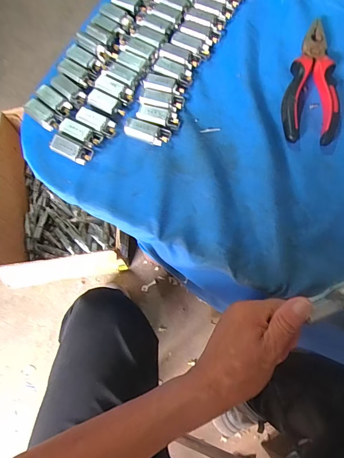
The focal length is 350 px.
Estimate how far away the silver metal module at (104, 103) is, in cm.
37.9
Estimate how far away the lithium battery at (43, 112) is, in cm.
37.6
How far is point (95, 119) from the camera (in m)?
0.367
